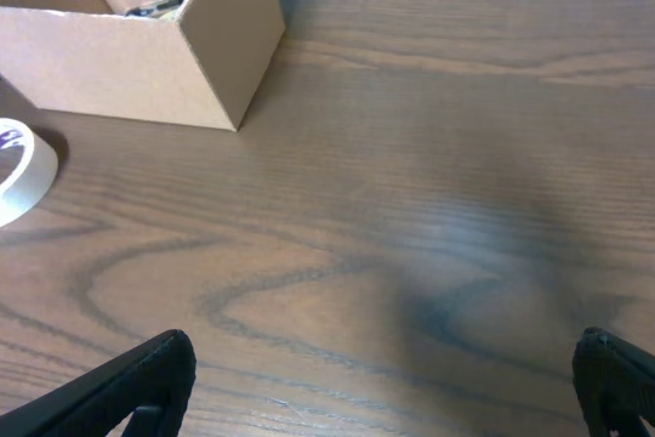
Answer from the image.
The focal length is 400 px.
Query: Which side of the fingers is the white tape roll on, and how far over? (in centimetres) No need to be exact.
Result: left by 26 centimeters
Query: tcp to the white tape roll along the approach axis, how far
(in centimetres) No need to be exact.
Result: approximately 19 centimeters
